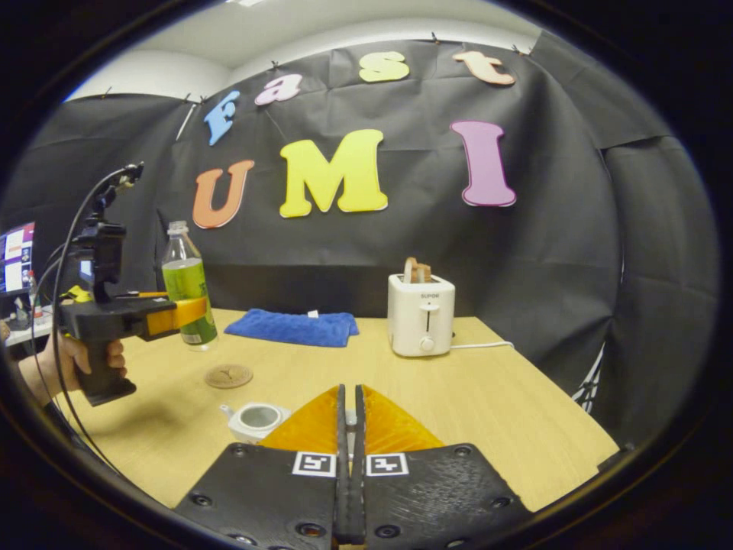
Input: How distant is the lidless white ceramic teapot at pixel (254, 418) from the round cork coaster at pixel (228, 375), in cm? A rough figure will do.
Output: It's about 22 centimetres.
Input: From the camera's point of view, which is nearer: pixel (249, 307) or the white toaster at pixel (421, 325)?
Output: It's the white toaster at pixel (421, 325).
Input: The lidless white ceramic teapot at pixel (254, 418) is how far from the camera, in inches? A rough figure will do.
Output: I'd estimate 8 inches.
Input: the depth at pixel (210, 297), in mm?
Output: Pixel (210, 297) sits about 920 millimetres away.
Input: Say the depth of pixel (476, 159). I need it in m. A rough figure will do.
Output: I'd estimate 0.59 metres.
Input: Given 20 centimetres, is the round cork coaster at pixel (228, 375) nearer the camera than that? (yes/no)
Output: no
